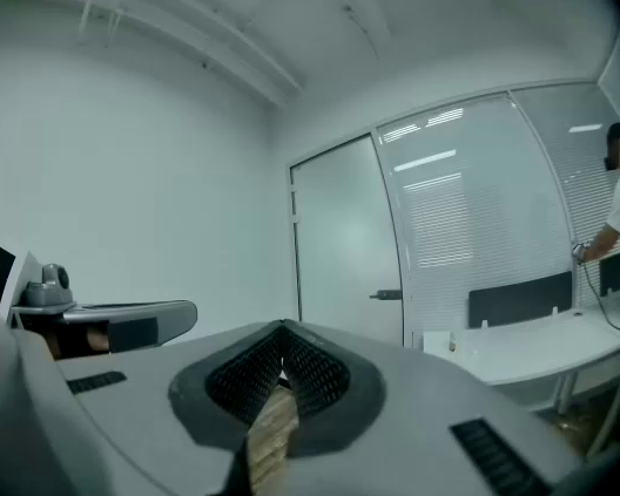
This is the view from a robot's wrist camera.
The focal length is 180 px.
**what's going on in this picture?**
it's a fisheye view from a gripper in an office room with white walls, a door, blind-covered glass panels, a white desk, and a person partly visible at the right edge.

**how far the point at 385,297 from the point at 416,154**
1.10 m

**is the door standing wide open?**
no, it's closed

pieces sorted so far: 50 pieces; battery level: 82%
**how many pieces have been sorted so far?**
50 pieces have been sorted so far.

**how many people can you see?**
just one, partly in view

